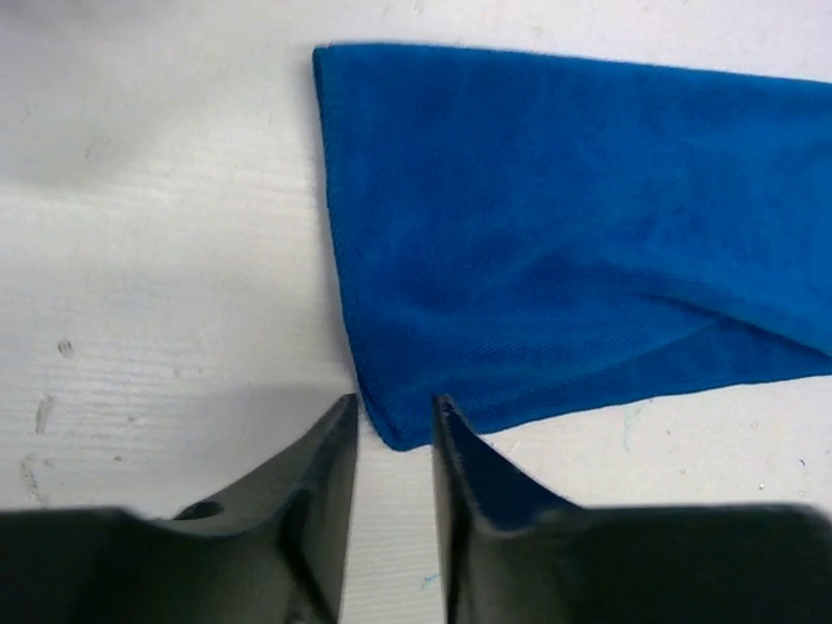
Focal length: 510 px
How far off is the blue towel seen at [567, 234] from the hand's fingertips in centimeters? 10.3
